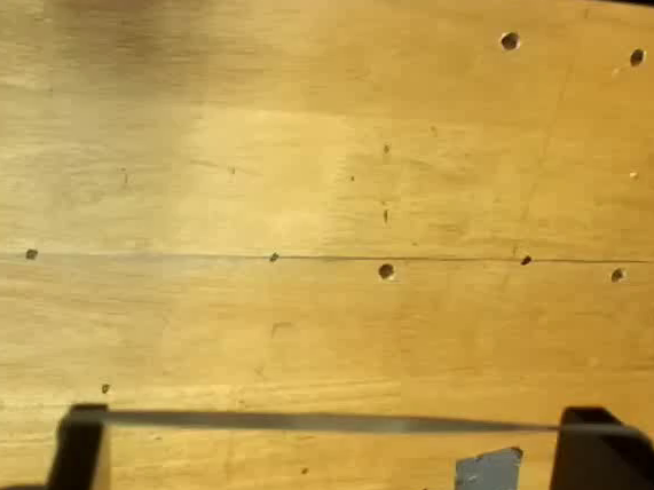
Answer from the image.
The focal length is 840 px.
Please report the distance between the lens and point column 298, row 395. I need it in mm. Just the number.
487

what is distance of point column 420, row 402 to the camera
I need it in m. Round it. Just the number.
0.53

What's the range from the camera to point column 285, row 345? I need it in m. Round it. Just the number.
0.47

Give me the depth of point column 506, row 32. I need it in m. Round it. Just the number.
0.46

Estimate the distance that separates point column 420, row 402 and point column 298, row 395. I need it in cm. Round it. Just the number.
8

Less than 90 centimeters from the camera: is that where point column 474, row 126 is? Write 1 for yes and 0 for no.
1

